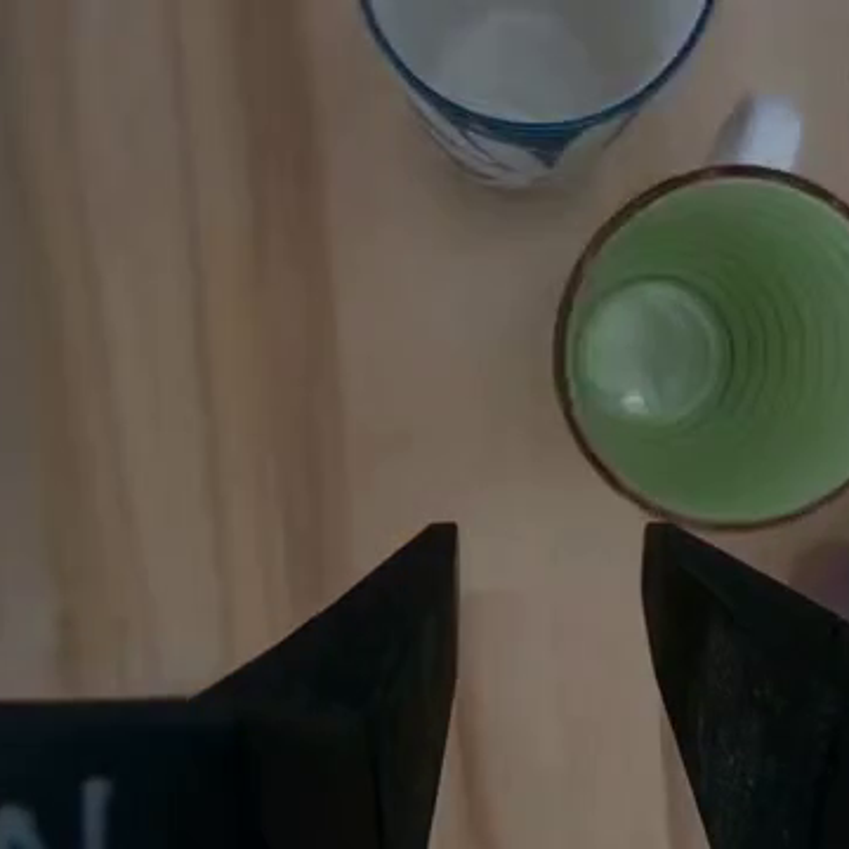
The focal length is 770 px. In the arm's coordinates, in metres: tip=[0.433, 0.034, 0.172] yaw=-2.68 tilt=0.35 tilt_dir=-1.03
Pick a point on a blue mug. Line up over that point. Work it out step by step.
Blue mug: pixel (531, 74)
Spot straight below the gripper: (535, 481)
Gap right in the image: about -0.001 m
Gap up in the image: about 0.148 m
Image right, in the arm's axes = (cos(yaw), sin(yaw)) = (cos(-2.68), sin(-2.68)) = (-0.895, -0.445)
Image up, in the arm's axes = (-sin(yaw), cos(yaw)) = (0.445, -0.895)
Move = gap right * image right + gap up * image up = -0.001 * (-0.895, -0.445) + 0.148 * (0.445, -0.895) = (0.067, -0.132) m
New position = tip + move = (0.433, 0.034) + (0.067, -0.132) = (0.500, -0.098) m
Distance to move = sqrt(0.067^2 + (-0.132)^2) = 0.148 m
Lined up already (within 0.02 m)? 0.148 >= 0.02, so no
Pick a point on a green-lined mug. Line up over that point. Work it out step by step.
Green-lined mug: pixel (732, 321)
Spot straight below the gripper: (535, 481)
Gap right in the image: about 0.067 m
Gap up in the image: about 0.056 m
Image right, in the arm's axes = (cos(yaw), sin(yaw)) = (cos(-2.68), sin(-2.68)) = (-0.895, -0.445)
Image up, in the arm's axes = (-sin(yaw), cos(yaw)) = (0.445, -0.895)
Move = gap right * image right + gap up * image up = 0.067 * (-0.895, -0.445) + 0.056 * (0.445, -0.895) = (-0.035, -0.080) m
New position = tip + move = (0.433, 0.034) + (-0.035, -0.080) = (0.398, -0.046) m
Distance to move = sqrt((-0.035)^2 + (-0.080)^2) = 0.087 m
Lined up already (within 0.02 m)? 0.087 >= 0.02, so no
